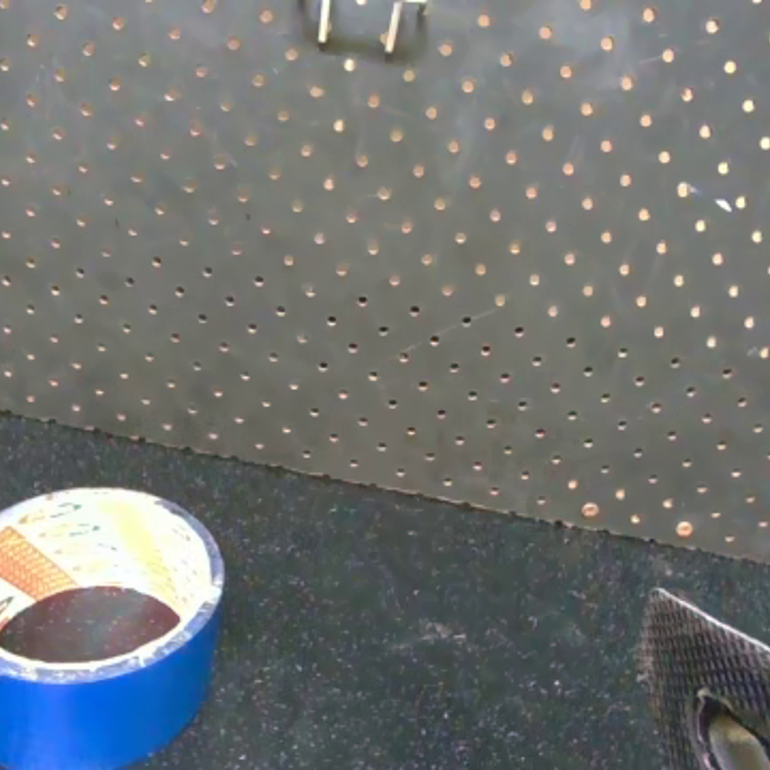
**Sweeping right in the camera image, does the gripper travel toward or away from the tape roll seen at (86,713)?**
away from

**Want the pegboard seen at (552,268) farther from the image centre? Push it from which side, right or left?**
left

